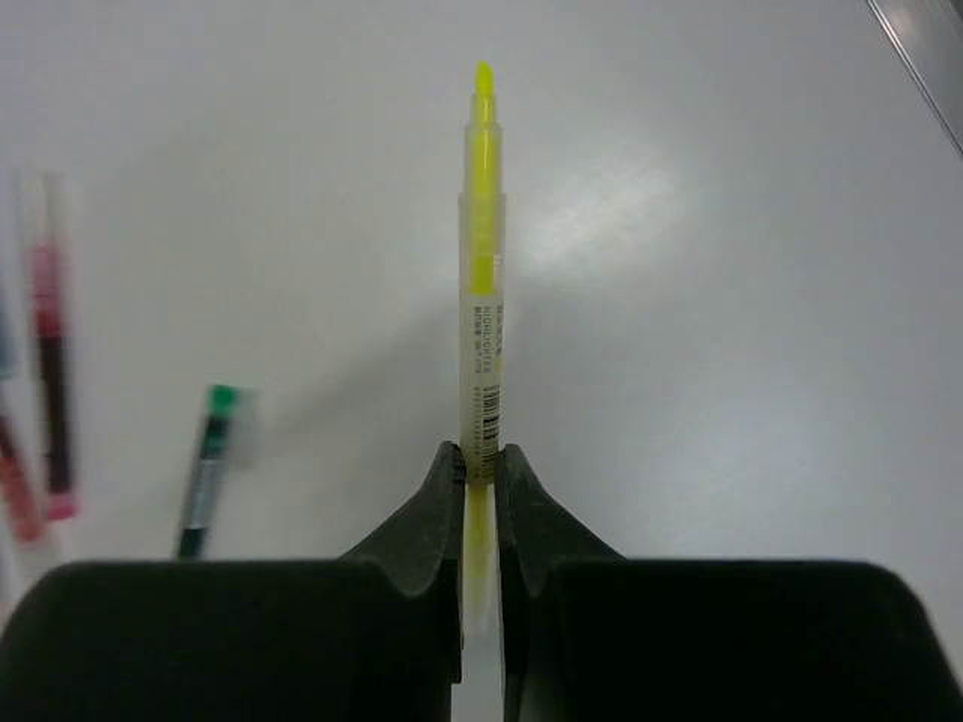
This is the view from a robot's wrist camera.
the yellow highlighter length = 21.1 cm
the outlying green pen near (221, 397) vs the yellow highlighter farther = the outlying green pen
